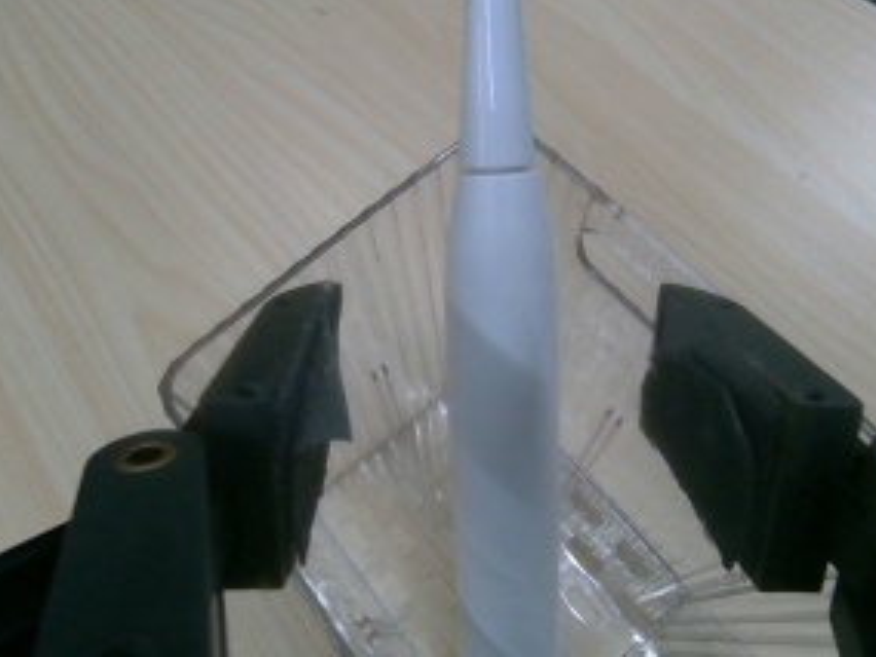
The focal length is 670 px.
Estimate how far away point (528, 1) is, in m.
0.33
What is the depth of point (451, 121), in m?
0.29
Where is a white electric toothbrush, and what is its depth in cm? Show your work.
Location: (498, 365)
Edge pixels: (446, 288), (554, 286)
Apparent span = sqrt((554 - 446)^2 + (288 - 286)^2) = 108 px
True span ≈ 2.2 cm
Distance from the camera = focal length * true span / apparent span = 670 * 2.2 / 108 = 13.6 cm
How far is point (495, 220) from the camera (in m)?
0.13
